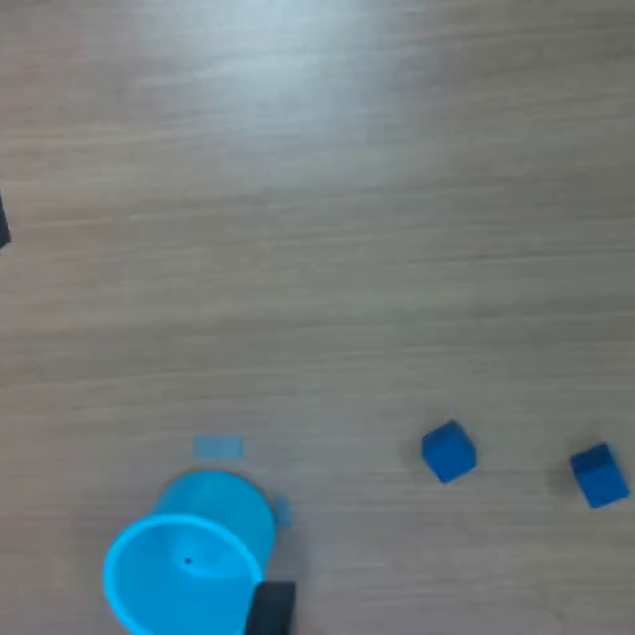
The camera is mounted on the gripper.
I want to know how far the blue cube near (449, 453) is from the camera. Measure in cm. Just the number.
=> 49.8
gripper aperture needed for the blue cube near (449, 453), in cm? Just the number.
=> 3.1
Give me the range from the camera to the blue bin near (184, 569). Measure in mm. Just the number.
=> 562
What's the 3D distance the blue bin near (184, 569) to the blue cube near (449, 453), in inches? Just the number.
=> 8.2
